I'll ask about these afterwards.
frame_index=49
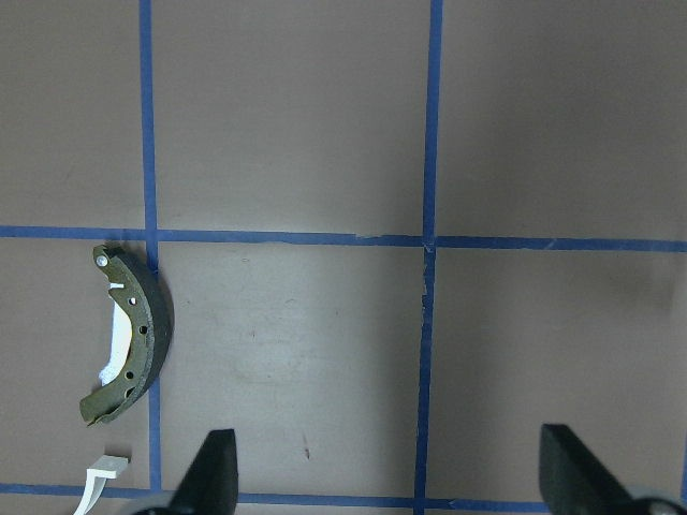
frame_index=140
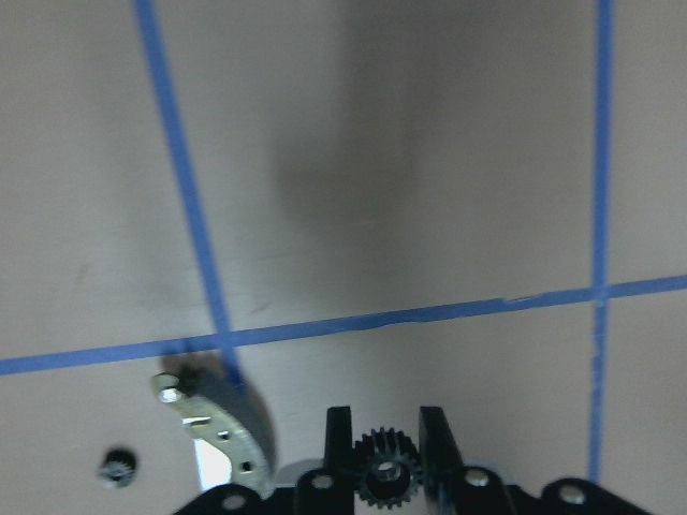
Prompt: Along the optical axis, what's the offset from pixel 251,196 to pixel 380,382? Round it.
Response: 4 cm

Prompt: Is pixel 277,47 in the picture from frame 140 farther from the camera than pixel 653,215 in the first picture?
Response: no

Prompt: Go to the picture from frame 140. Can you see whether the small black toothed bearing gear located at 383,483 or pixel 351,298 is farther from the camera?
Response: pixel 351,298

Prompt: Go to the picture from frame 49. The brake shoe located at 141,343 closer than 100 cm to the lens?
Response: yes

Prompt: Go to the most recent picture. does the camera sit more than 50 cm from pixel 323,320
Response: no

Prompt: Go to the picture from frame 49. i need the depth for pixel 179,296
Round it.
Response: 43 cm

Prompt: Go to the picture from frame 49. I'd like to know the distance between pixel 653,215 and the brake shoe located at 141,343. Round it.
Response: 45 cm

